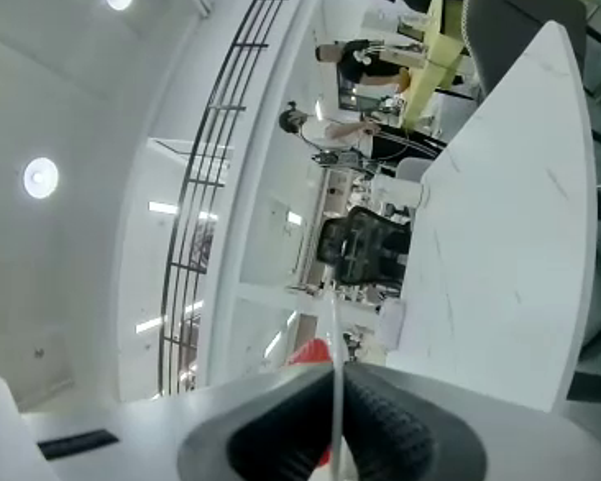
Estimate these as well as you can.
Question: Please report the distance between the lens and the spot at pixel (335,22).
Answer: 13.9 ft

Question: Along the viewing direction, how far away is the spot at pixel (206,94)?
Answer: 13.3 ft

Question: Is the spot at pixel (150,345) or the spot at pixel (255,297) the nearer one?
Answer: The spot at pixel (255,297)

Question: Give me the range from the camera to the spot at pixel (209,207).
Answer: 12.8 ft

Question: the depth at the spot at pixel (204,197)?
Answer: 12.8 ft

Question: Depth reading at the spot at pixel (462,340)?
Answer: 1.1 ft

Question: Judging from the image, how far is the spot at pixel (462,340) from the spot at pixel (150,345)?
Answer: 25.7 ft

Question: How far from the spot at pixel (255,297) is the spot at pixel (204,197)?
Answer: 5.9 ft

